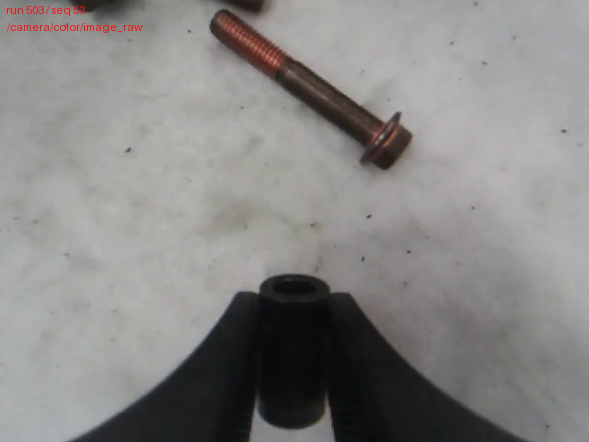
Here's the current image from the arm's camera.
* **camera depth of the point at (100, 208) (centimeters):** 15.8
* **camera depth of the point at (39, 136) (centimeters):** 15.6
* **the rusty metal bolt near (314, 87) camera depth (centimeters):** 14.9
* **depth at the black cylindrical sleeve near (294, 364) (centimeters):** 10.6
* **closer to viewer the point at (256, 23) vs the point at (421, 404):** point at (421, 404)
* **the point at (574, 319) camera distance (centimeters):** 16.7
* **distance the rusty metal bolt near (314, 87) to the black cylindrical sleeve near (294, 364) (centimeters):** 8.8
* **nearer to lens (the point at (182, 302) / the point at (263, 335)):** point at (263, 335)
